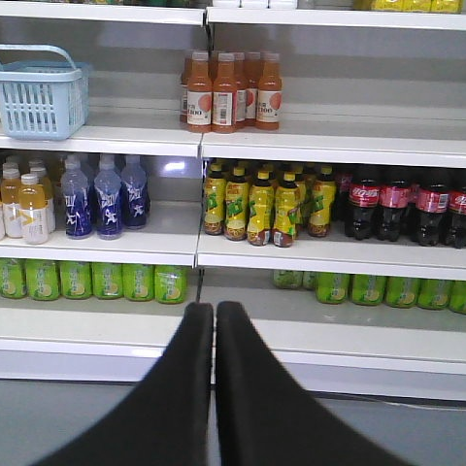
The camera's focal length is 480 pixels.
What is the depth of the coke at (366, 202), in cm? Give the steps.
True size ≈ 7.5 cm
Opposite edges: (349, 200), (377, 204)
Apparent size = sqrt((377 - 349)^2 + (204 - 200)^2) = 28 px
Distance = focal length * true size / apparent size = 480 * 7.5 / 28 = 128.6 cm
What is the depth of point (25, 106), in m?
1.097
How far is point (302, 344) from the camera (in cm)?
119.5
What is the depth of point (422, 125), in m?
1.398
